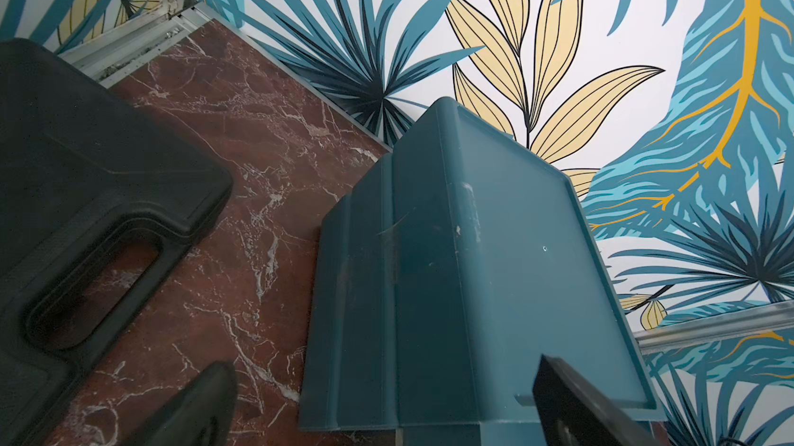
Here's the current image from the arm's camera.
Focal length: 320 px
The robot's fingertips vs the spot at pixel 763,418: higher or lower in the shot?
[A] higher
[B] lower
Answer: [A]
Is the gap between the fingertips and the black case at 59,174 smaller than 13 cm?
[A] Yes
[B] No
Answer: [B]
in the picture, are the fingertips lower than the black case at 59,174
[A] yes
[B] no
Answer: [A]
